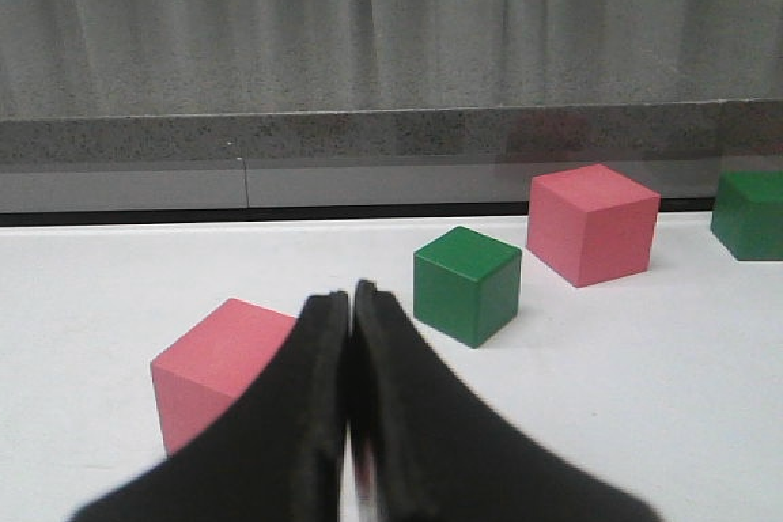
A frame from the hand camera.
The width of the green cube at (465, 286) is 7 centimeters.
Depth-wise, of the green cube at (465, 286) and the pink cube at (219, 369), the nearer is the pink cube.
